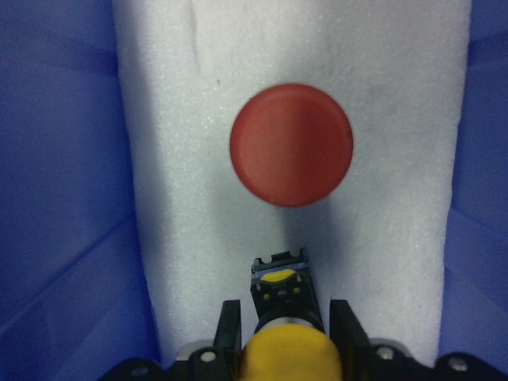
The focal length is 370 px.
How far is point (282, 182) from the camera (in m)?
0.114
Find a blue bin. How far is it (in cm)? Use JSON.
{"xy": [76, 317], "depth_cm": 14.3}
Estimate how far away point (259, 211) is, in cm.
19.8
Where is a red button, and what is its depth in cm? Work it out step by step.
Position in the image: (291, 140)
Edges: (230, 144), (352, 144)
Size in the image = 352 - 230 = 122 px
True size ≈ 3.7 cm
Depth = focal length × true size / size in the image = 370 × 3.7 / 122 = 11.2 cm
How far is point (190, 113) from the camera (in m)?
0.187
